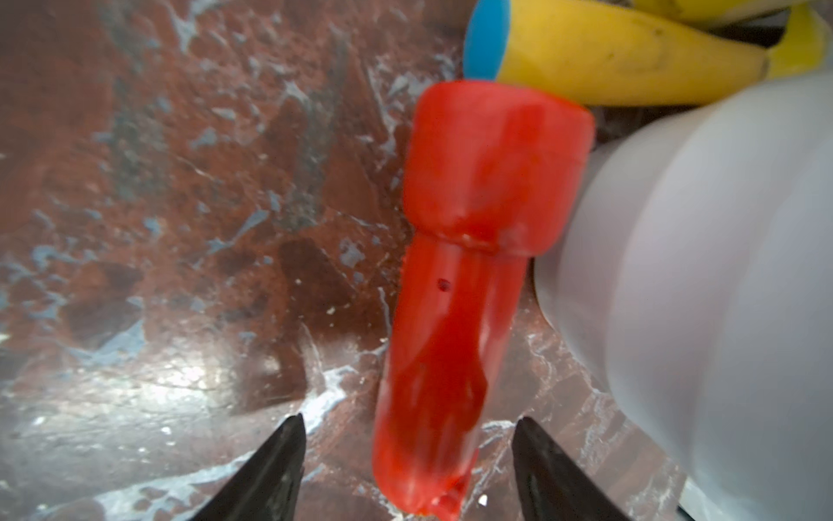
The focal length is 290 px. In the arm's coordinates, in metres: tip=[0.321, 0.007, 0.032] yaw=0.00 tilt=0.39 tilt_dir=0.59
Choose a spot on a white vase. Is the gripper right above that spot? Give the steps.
White vase: pixel (699, 270)
Going straight down, the gripper lands at: (408, 429)
Offset right in the image ≈ 0.052 m
Offset up in the image ≈ 0.056 m
Image right, in the arm's axes = (cos(yaw), sin(yaw)) = (cos(0.00), sin(0.00)) = (1.000, 0.000)
Image up, in the arm's axes = (-sin(yaw), cos(yaw)) = (0.000, 1.000)
Move = offset right × image right + offset up × image up = 0.052 × (1.000, 0.000) + 0.056 × (0.000, 1.000) = (0.052, 0.056) m
New position = tip + move = (0.321, 0.007) + (0.052, 0.056) = (0.373, 0.063) m
Distance to move = √(0.052² + 0.056²) = 0.076 m
Lined up (within 0.02 m)? 0.076 ≥ 0.02, so no
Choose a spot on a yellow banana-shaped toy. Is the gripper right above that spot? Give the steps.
Yellow banana-shaped toy: pixel (609, 50)
Going straight down, the gripper lands at: (408, 429)
Offset right in the image ≈ 0.057 m
Offset up in the image ≈ 0.106 m
Image right, in the arm's axes = (cos(yaw), sin(yaw)) = (cos(0.00), sin(0.00)) = (1.000, 0.000)
Image up, in the arm's axes = (-sin(yaw), cos(yaw)) = (0.000, 1.000)
Move = offset right × image right + offset up × image up = 0.057 × (1.000, 0.000) + 0.106 × (0.000, 1.000) = (0.057, 0.106) m
New position = tip + move = (0.321, 0.007) + (0.057, 0.106) = (0.378, 0.113) m
Distance to move = √(0.057² + 0.106²) = 0.120 m
Lined up (within 0.02 m)? 0.120 ≥ 0.02, so no
